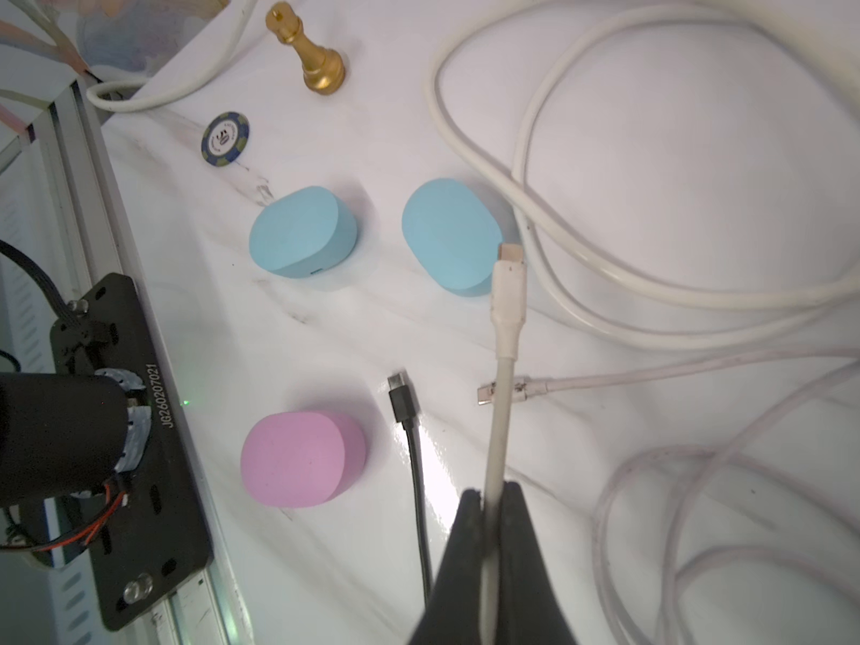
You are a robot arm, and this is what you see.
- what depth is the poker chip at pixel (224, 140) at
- roughly 10.2in
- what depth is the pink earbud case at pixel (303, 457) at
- roughly 6.6in
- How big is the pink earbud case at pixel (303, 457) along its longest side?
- roughly 2.4in
